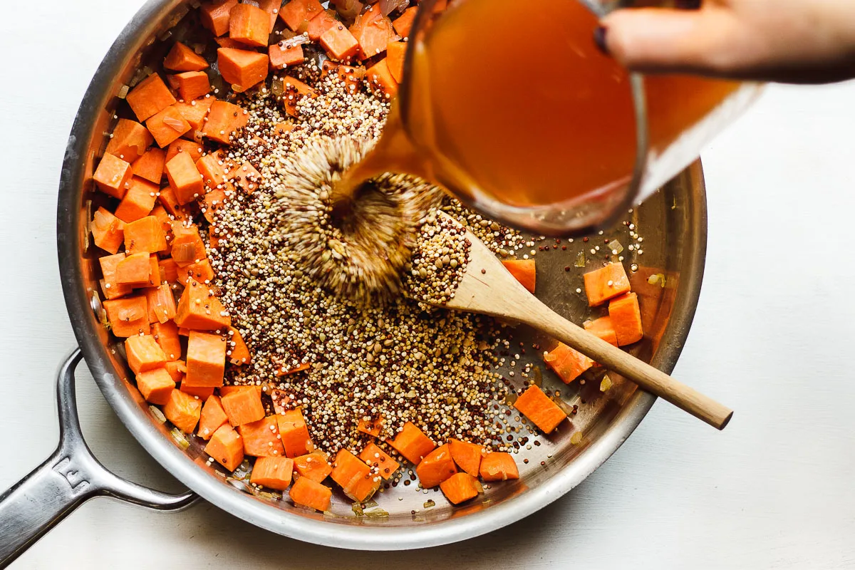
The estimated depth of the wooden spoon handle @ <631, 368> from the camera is 0.392 metres.
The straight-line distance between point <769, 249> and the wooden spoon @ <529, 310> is 0.136 metres.
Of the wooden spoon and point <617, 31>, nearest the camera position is point <617, 31>.
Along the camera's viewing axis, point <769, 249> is 0.445 metres out.
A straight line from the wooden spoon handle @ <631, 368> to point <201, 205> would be 0.212 metres long.
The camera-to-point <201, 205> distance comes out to 0.412 metres.
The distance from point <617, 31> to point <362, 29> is 0.201 metres.
